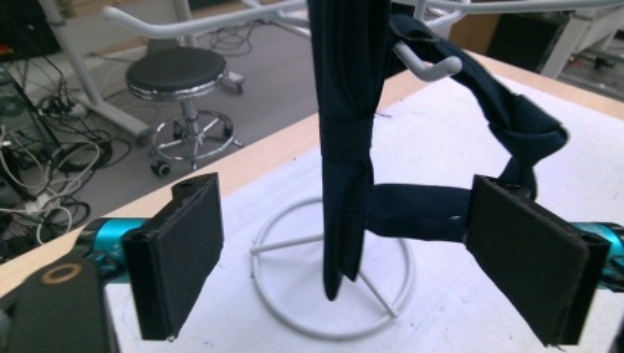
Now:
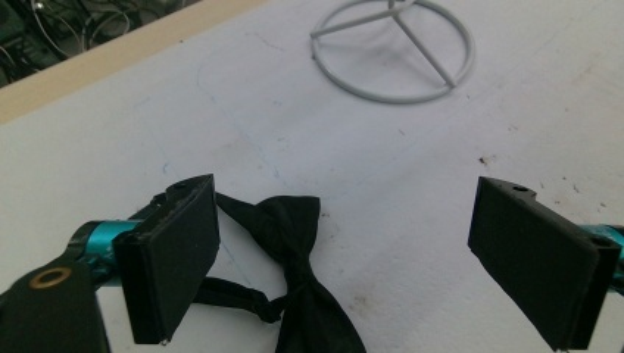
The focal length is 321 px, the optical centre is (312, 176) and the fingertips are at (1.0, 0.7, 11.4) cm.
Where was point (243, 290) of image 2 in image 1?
out of view
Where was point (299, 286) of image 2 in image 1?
out of view
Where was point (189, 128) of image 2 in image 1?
out of view
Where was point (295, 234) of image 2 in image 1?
out of view
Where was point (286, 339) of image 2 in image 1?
out of view
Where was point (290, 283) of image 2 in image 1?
out of view
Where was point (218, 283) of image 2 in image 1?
out of view
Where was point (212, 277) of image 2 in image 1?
out of view
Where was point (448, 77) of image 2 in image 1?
[387, 305]
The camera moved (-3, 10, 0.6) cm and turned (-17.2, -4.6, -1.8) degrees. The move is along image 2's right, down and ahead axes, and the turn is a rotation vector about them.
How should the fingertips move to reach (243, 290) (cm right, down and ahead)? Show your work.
Same point in image 1: out of view, so can't triangulate
Depth by eye ≈ 16.6 cm
Right of the camera = (x − centre x) × depth / focal length = (243 − 312) × 16.6 / 321 = -3.6 cm
Down from the camera = (y − centre y) × depth / focal length = (290 − 176) × 16.6 / 321 = 5.9 cm
From the fingertips = (right, down, depth) − fingertips = (-3.6, 5.9, 16.6) − (1.0, 0.7, 11.4) = (-4.6, 5.2, 5.2) cm
Between the fingers? no
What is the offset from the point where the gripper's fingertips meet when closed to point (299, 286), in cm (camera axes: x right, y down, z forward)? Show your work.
Same point in image 1: out of view, so can't triangulate
Depth by eye ≈ 16.5 cm
Right of the camera = (x − centre x) × depth / focal length = (299 − 312) × 16.5 / 321 = -0.7 cm
Down from the camera = (y − centre y) × depth / focal length = (286 − 176) × 16.5 / 321 = 5.7 cm
From the fingertips = (right, down, depth) − fingertips = (-0.7, 5.7, 16.5) − (1.0, 0.7, 11.4) = (-1.7, 5.0, 5.1) cm
Between the fingers? no
